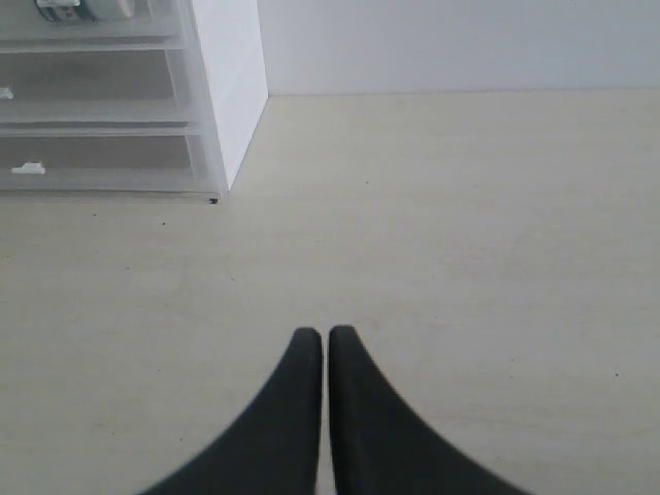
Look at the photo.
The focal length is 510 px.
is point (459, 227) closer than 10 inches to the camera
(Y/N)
N
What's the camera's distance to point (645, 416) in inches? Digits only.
11.3
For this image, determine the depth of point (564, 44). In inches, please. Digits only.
24.4
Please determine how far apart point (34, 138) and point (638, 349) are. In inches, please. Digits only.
20.0
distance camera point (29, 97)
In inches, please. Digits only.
17.6
